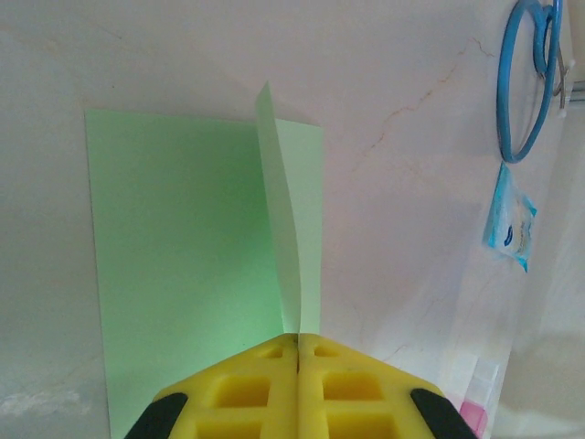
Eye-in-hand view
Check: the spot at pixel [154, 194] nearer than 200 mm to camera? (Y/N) Y.
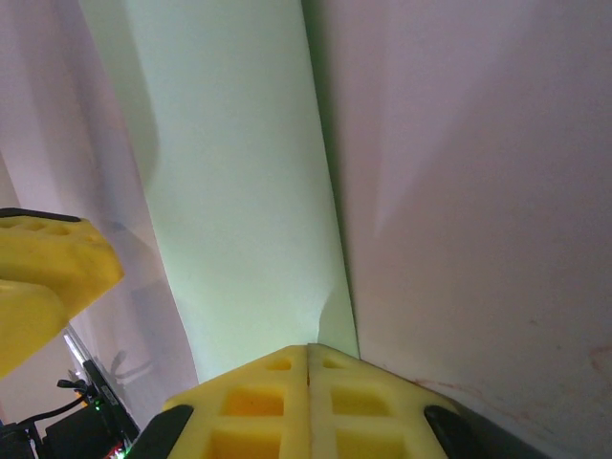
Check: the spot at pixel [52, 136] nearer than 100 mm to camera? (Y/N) N.
